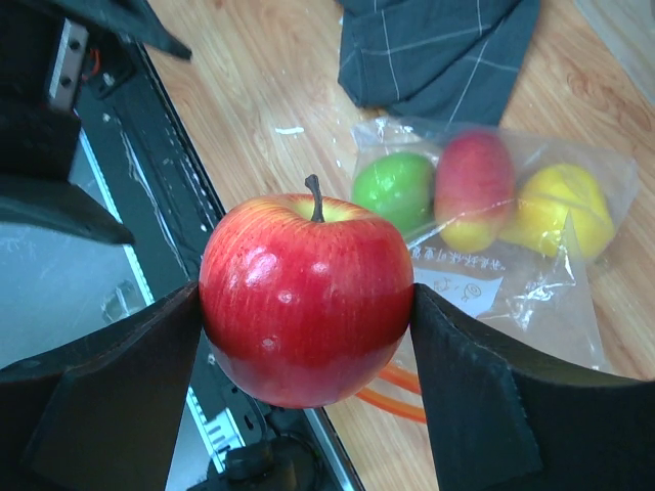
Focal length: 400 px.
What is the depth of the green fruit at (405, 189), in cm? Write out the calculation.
True size ≈ 6.5 cm
Endpoints: (368, 165), (431, 207)
Apparent size = √((431 − 368)² + (207 − 165)²) = 76 px
Distance from the camera = focal length × true size / apparent size = 400 × 6.5 / 76 = 34.2 cm
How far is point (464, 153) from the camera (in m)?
0.310
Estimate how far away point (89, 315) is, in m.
0.493
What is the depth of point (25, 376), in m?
0.065
